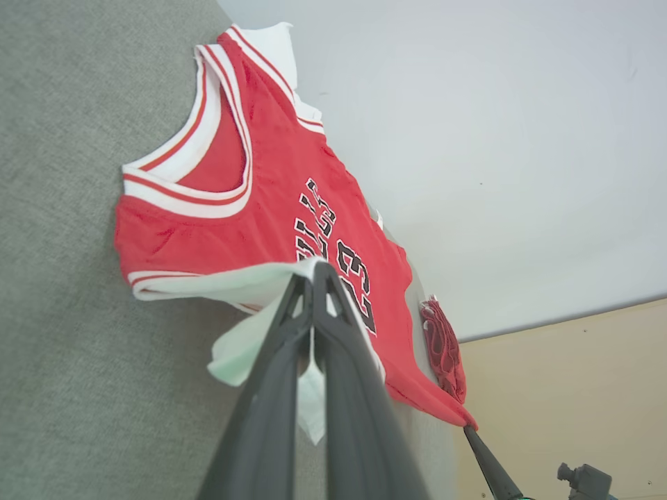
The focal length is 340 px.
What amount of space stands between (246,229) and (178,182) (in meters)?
0.060

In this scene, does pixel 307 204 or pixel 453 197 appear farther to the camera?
pixel 453 197

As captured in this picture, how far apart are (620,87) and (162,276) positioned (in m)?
0.853

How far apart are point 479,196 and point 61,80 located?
0.836 metres

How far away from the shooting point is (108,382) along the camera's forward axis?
0.508ft

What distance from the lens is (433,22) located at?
1.840ft

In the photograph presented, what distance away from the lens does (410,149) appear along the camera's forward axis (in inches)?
28.98

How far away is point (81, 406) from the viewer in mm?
142

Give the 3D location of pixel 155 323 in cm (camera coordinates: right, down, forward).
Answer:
(-10.2, 4.2, 18.5)

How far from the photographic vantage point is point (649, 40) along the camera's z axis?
59.4cm

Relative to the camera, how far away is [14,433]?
119 millimetres

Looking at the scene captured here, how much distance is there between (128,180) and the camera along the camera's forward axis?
0.193 meters

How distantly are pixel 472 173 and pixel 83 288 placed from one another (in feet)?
2.605

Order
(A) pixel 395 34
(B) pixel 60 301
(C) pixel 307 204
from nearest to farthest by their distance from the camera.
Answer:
(B) pixel 60 301, (C) pixel 307 204, (A) pixel 395 34

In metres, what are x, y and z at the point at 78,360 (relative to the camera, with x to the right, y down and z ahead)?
(-0.120, 0.052, 0.147)

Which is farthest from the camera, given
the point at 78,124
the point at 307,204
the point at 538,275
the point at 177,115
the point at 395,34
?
the point at 538,275

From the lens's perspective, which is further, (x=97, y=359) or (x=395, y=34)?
(x=395, y=34)

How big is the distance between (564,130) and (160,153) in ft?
2.607

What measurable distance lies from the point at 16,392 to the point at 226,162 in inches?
7.81

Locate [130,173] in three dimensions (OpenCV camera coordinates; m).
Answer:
(-0.122, -0.046, 0.195)

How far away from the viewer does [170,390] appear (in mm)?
182

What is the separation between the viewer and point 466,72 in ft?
2.057

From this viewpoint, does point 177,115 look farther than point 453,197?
No
